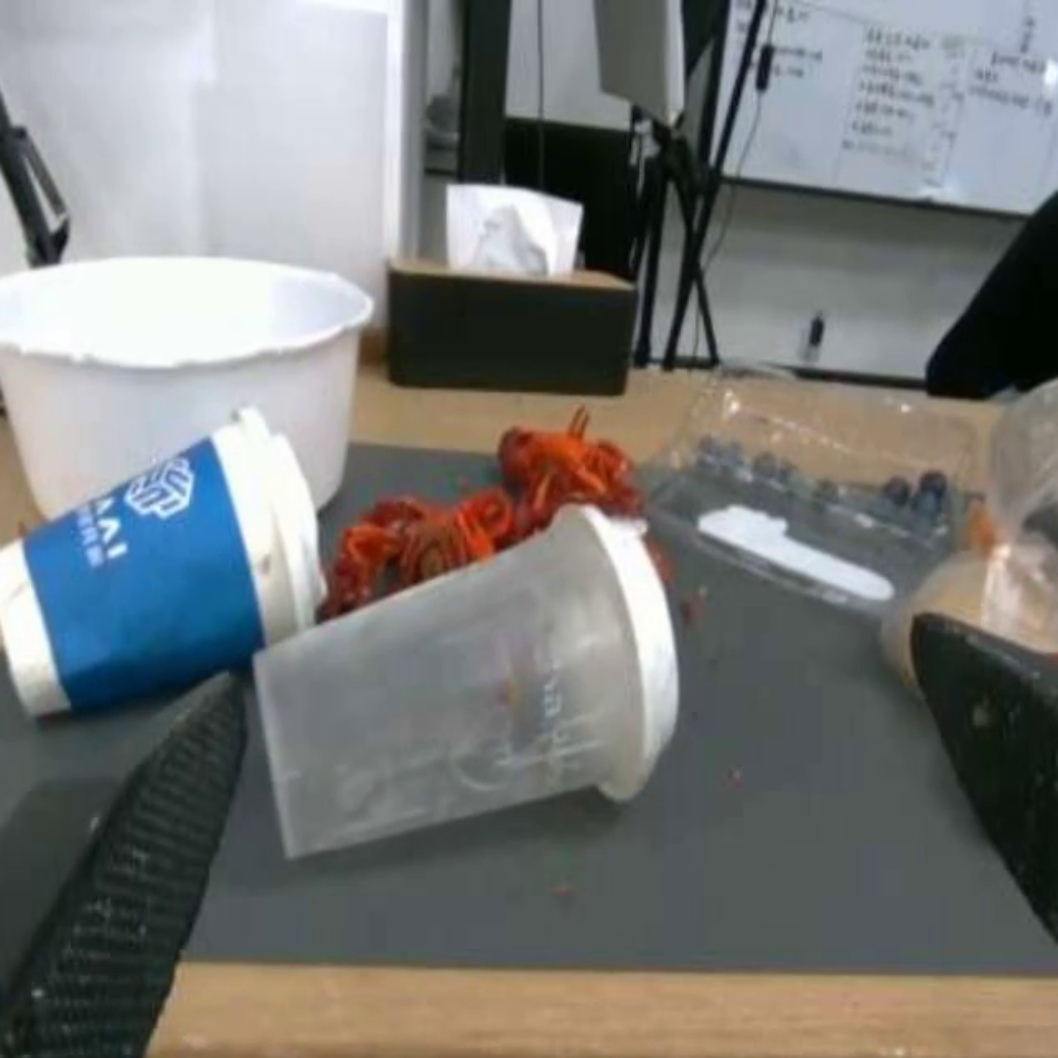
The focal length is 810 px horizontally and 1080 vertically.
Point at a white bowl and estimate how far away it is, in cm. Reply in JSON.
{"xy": [162, 381], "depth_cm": 39.9}
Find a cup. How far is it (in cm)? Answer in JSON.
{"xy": [508, 681], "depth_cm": 28.2}
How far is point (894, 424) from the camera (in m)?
0.753
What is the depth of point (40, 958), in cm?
7.3
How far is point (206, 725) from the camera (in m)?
0.110
